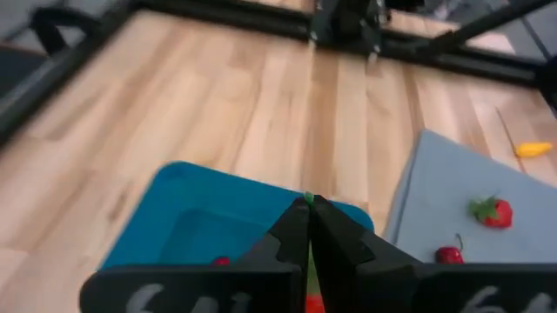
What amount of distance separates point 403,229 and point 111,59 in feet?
1.475

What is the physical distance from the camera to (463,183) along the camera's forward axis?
0.348 m

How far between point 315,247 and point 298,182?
0.768 ft

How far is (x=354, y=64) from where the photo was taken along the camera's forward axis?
0.473 m

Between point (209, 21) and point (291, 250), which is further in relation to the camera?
point (209, 21)

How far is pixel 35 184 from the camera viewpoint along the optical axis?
28.2 cm

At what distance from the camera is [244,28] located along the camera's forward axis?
0.494m

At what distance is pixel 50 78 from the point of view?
353 mm

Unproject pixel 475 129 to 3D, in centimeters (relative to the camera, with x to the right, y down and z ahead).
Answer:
(29.1, -4.5, 41.8)

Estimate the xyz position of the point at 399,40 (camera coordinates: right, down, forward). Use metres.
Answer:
(0.214, -0.215, 0.505)

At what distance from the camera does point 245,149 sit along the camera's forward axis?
343 millimetres

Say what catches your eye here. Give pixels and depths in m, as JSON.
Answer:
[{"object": "teal tub", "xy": [200, 230], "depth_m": 0.277}]

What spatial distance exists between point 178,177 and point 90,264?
0.109 m

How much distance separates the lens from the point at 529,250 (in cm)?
30.5

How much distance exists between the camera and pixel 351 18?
455 mm

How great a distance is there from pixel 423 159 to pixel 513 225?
12.1 centimetres

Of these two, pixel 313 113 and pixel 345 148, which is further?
pixel 313 113
